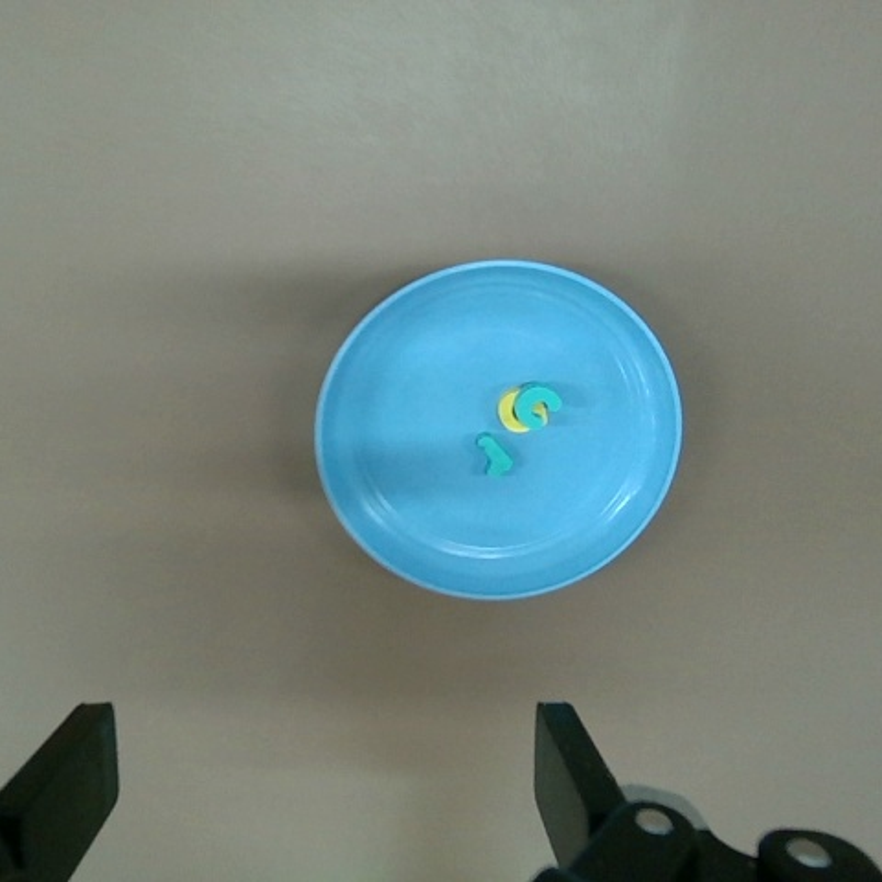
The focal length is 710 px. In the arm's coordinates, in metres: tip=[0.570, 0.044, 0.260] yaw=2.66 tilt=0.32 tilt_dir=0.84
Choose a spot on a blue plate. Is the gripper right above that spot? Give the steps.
Blue plate: at (418, 381)
Spot straight below the gripper: (390, 382)
Error right in the image: about 0.016 m
Error up in the image: about 0.000 m
Image right, in the arm's axes = (cos(yaw), sin(yaw)) = (cos(2.66), sin(2.66)) = (-0.886, 0.463)
Image up, in the arm's axes = (-sin(yaw), cos(yaw)) = (-0.463, -0.886)
Move = error right * image right + error up * image up = 0.016 * (-0.886, 0.463) + 0.000 * (-0.463, -0.886) = (-0.014, 0.007) m
Target = tip + move = (0.570, 0.044) + (-0.014, 0.007) = (0.556, 0.051) m
Length of the move = sqrt((-0.014)^2 + 0.007^2) = 0.016 m
Lined up (within 0.02 m)? 0.016 < 0.02, so yes
